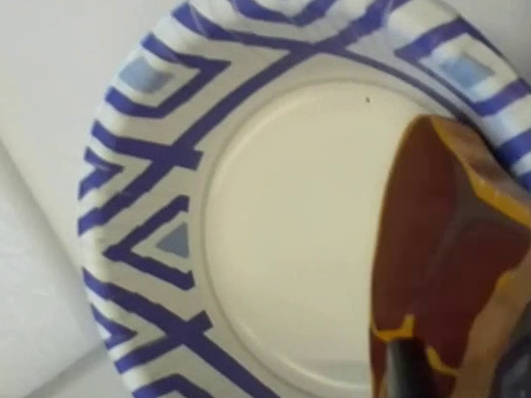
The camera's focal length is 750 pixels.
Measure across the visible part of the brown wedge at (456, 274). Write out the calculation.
Actual size ≈ 3.8 cm
Edge pixels: (377, 243), (527, 303)
Apparent size = √((527 − 377)² + (303 − 243)²) = 162 px
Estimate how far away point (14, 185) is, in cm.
27.3
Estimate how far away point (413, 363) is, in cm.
15.2
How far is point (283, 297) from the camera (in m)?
0.24
